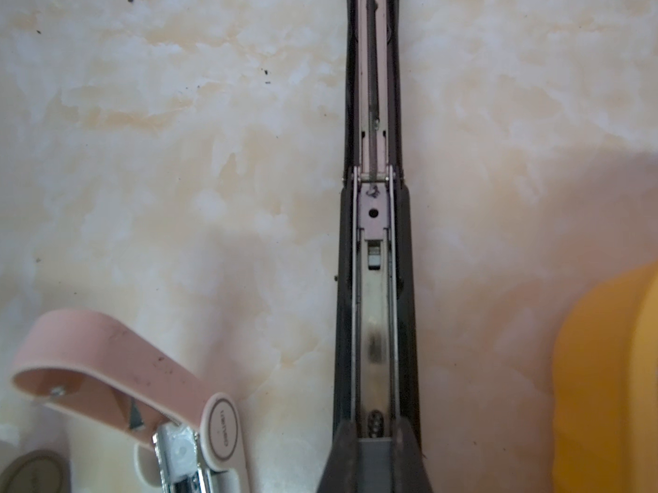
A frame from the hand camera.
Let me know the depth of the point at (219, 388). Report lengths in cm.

about 14.5 centimeters

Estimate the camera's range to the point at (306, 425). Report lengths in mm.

about 133 millimeters

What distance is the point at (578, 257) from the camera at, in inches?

about 4.9 inches

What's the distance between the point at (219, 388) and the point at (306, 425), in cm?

about 4.2 centimeters

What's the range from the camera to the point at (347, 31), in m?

about 0.171 meters

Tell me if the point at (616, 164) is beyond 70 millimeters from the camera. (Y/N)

Y

